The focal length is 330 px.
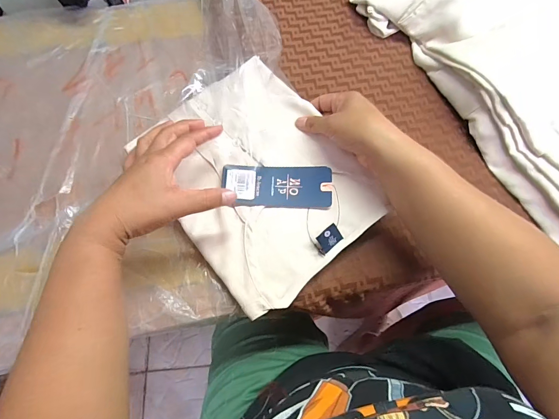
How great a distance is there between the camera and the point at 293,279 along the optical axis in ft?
1.12

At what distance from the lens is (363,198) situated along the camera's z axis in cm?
35.4

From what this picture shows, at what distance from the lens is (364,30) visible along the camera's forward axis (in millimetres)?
505

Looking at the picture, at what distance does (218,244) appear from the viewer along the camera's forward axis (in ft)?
1.15

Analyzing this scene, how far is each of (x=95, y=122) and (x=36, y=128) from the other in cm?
7.6

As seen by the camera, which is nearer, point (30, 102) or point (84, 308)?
point (84, 308)

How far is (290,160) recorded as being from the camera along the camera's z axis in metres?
0.37

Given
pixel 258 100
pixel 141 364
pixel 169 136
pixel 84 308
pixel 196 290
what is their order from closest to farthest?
pixel 84 308 → pixel 169 136 → pixel 196 290 → pixel 258 100 → pixel 141 364

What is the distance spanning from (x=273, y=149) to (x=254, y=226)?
94 millimetres

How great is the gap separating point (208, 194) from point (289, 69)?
0.28 metres

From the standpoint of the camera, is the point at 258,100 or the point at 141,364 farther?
the point at 141,364

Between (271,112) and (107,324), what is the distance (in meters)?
0.28

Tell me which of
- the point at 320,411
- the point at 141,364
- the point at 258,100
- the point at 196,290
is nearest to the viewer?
the point at 320,411

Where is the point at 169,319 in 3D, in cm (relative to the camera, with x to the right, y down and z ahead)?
(-11.5, 11.4, 33.9)

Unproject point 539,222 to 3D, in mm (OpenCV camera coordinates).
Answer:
(314, 15, 398)

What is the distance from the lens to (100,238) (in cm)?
24.8

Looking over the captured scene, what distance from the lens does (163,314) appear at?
0.34m

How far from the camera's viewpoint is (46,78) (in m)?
0.45

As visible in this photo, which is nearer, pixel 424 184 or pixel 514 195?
pixel 424 184

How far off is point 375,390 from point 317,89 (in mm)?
376

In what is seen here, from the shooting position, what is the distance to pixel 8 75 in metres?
0.44

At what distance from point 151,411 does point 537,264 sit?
3.168 feet

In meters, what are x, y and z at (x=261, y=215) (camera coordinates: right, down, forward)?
(-0.020, 0.007, 0.360)
